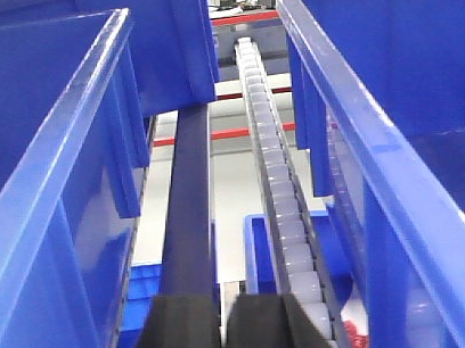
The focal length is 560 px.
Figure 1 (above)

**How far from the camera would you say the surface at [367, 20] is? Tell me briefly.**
Looks like 55.4 centimetres.

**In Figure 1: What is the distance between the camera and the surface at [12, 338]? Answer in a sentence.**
The depth is 20.6 centimetres.

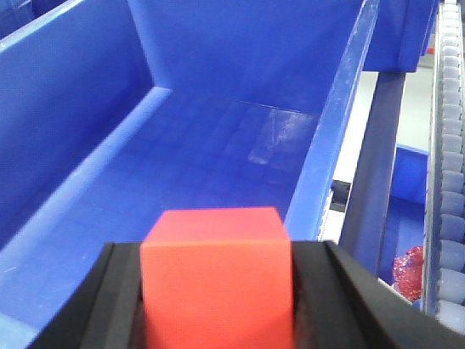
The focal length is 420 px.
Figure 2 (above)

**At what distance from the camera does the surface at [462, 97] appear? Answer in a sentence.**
Its depth is about 63.1 centimetres.

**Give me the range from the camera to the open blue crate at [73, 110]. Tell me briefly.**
Somewhere near 51.8 centimetres.

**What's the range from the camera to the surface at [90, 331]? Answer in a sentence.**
It's 7.8 centimetres away.

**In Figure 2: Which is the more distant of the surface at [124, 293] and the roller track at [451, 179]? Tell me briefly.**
The roller track at [451, 179].

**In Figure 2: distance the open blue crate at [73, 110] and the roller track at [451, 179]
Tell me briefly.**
~46.3 centimetres

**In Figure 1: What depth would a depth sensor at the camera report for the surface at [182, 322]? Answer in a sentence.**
I'd say 10.0 centimetres.

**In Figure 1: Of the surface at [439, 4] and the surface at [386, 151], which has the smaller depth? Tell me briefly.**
the surface at [386, 151]

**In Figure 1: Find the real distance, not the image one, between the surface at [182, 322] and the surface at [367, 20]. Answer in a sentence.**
It's about 50.7 centimetres.

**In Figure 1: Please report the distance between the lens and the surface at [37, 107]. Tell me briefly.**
57.5 centimetres from the camera.

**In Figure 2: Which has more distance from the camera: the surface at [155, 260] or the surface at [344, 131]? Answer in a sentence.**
The surface at [344, 131], it's more distant.

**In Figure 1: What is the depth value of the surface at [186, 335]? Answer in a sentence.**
It's 9.6 centimetres away.

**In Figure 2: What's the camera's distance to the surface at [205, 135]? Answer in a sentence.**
The camera is 56.5 centimetres from the surface at [205, 135].

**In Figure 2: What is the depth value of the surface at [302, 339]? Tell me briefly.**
Looks like 8.8 centimetres.

